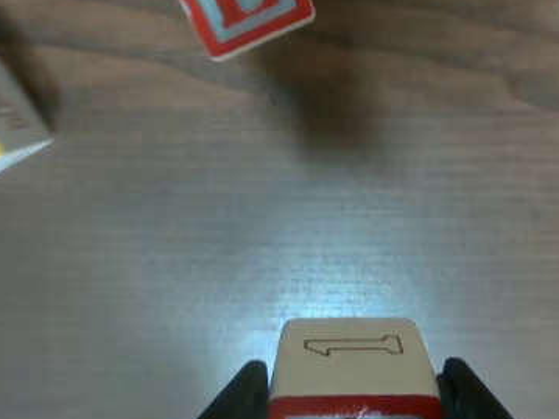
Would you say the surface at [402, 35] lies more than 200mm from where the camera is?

no

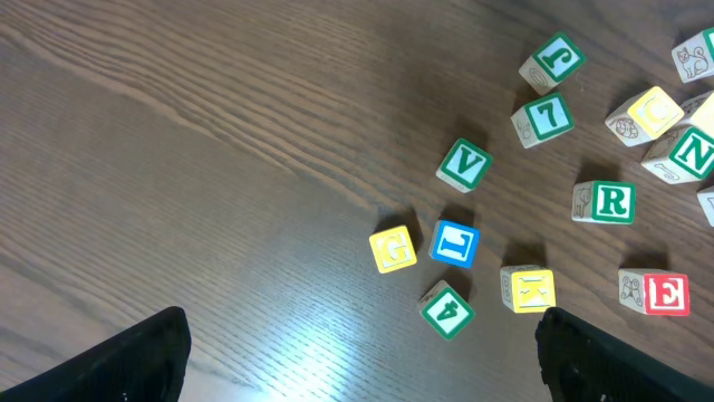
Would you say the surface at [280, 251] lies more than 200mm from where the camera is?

yes

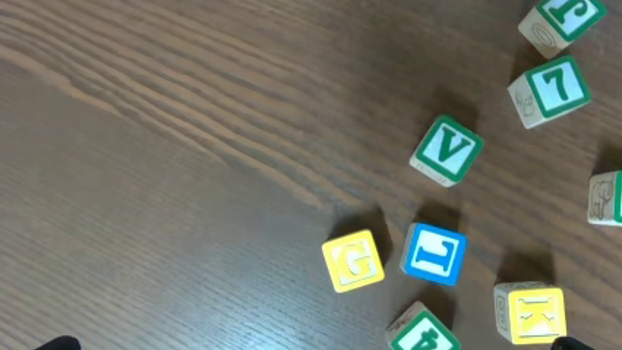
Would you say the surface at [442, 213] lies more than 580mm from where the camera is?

no

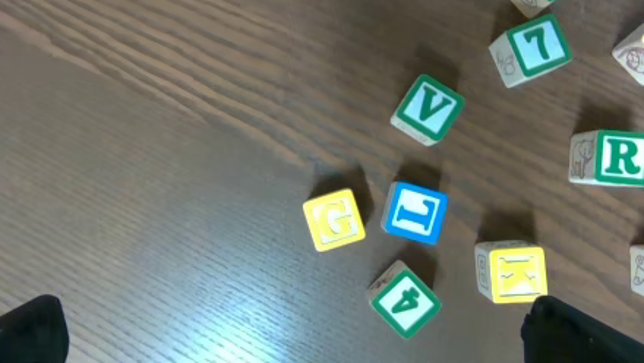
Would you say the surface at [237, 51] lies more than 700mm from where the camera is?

no

